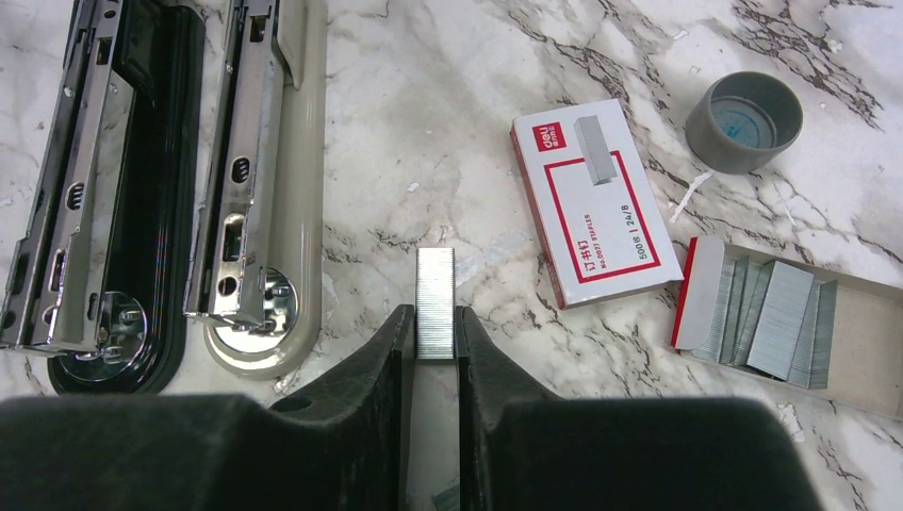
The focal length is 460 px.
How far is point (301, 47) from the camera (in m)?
0.174
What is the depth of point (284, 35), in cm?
16.1
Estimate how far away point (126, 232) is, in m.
0.154
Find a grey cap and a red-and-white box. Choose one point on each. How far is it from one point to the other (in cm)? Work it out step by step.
Grey cap: pixel (744, 121), depth ~ 16.6 cm
Red-and-white box: pixel (600, 226), depth ~ 15.0 cm
Offset in the image plane ~ 7.0 cm
Depth offset = 16.6 - 15.0 = 1.6 cm
Distance = sqrt(offset in the image plane**2 + depth offset**2) = sqrt(7.0**2 + 1.6**2) = 7.2 cm
